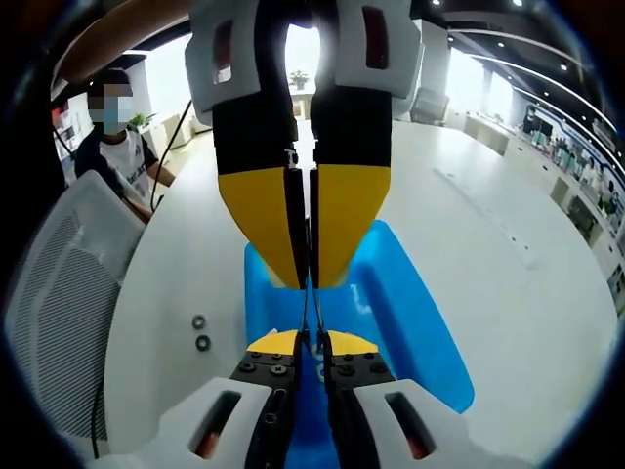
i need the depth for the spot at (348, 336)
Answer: Estimated at 3.8 in.
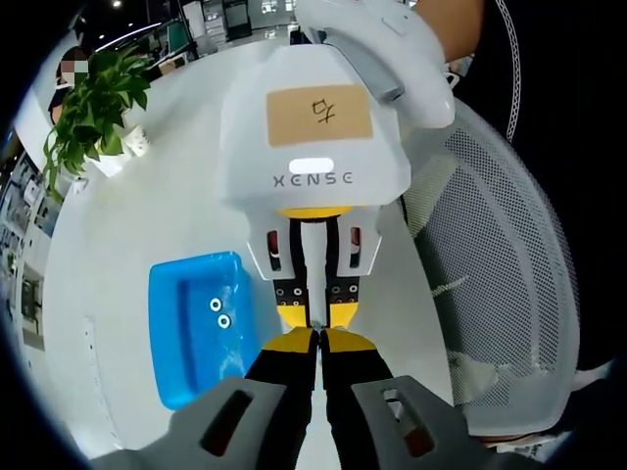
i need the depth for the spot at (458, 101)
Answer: Estimated at 6.7 in.
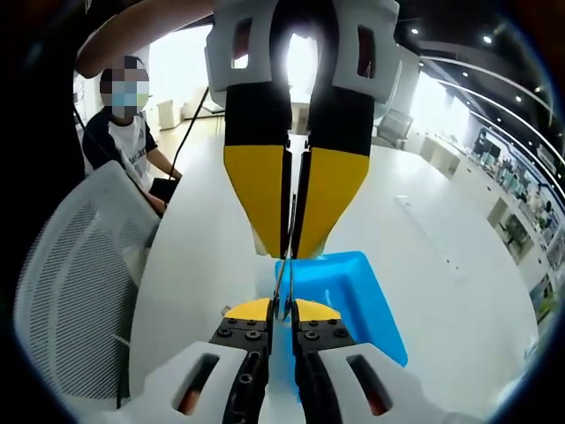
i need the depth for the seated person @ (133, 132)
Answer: Estimated at 20.8 in.
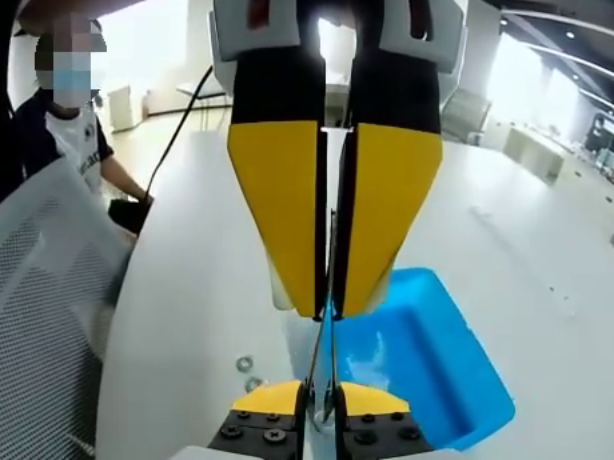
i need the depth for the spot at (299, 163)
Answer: Estimated at 2.4 in.
